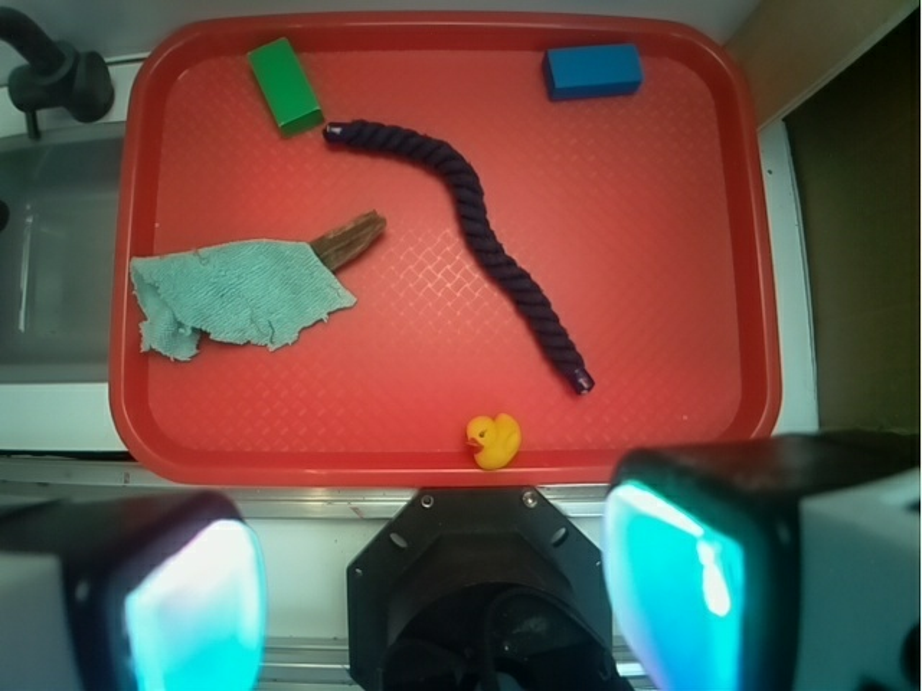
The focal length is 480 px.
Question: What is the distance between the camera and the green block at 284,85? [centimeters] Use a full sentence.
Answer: The green block at 284,85 appears at a camera distance of 30.8 cm.

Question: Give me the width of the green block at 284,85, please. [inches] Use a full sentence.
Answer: The green block at 284,85 measures 1.3 in across.

